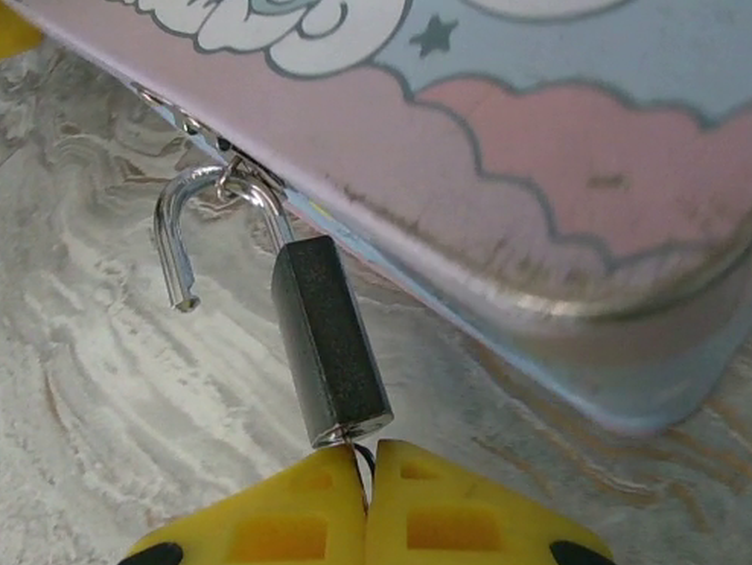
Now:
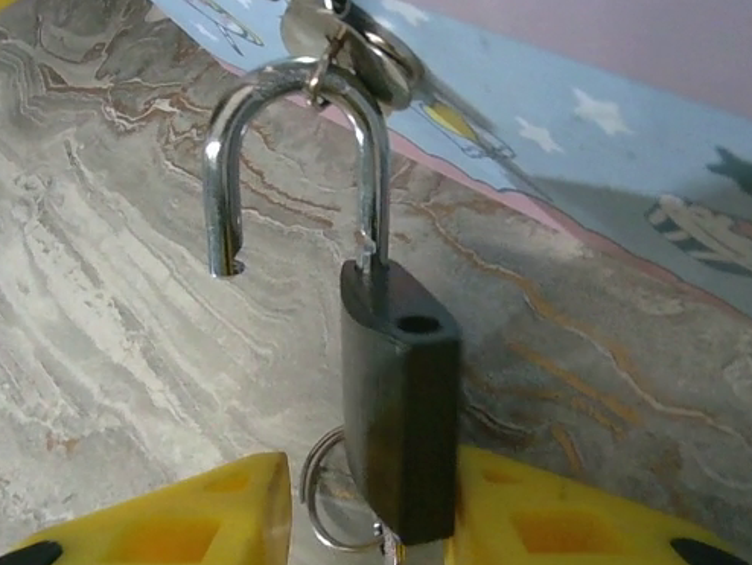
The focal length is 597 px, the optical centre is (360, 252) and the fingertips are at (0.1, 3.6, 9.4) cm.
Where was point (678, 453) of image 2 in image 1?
out of view
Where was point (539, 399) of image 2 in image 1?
[655, 459]
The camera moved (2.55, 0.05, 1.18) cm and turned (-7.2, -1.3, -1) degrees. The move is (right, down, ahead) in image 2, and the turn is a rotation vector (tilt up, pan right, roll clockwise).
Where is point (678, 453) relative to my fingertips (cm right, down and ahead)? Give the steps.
Match in image 1: out of view, so can't triangulate
Depth by eye ≈ 8.5 cm
Right of the camera = (x − centre x) × depth / focal length = (678 − 360) × 8.5 / 597 = 4.5 cm
Down from the camera = (y − centre y) × depth / focal length = (453 − 252) × 8.5 / 597 = 2.9 cm
From the fingertips = (right, down, depth) − fingertips = (4.5, 2.9, 8.5) − (0.1, 3.6, 9.4) = (4.4, -0.7, -0.9) cm
Between the fingers? maybe
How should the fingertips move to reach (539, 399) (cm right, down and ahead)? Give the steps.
Match in image 1: (655, 459)
Lens distortion: small
Corrected for the turn = (655, 459) rotated by (7.2, 1.3, 1) degrees = (658, 385)
Parallax in x = 658 − 539 = 119 px
Pixels from centre = 658 − 360 = 298 px
Depth = (focal length × move right − pixels from centre × move ahead) / parallax = (597 × 2.55 − 298 × 1.18) / 119 = (1522.35 − 351.64) / 119 = 1170.71 / 119 = 9.8 cm
Right of the camera = (x − centre x) × depth / focal length = (539 − 360) × 9.8 / 597 = 2.9 cm
Down from the camera = (y − centre y) × depth / focal length = (399 − 252) × 9.8 / 597 = 2.4 cm
From the fingertips = (right, down, depth) − fingertips = (2.9, 2.4, 9.8) − (0.1, 3.6, 9.4) = (2.8, -1.2, 0.4) cm
Between the fingers? maybe
